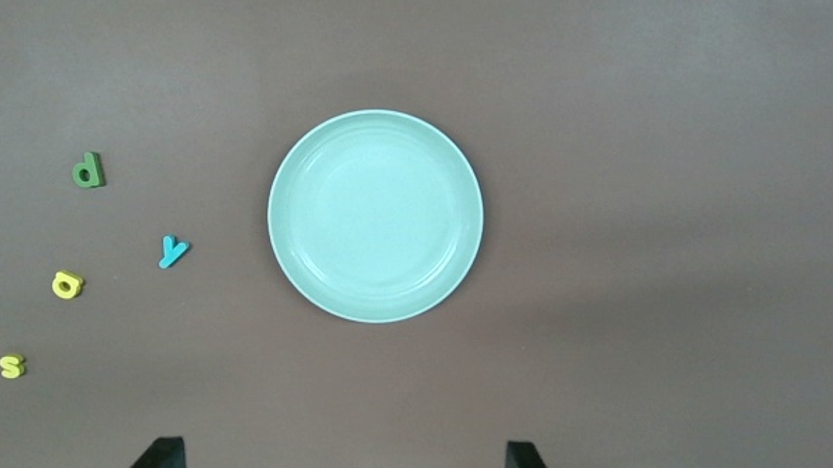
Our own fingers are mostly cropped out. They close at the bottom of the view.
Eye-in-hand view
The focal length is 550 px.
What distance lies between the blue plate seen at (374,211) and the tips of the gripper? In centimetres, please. 37.3 centimetres
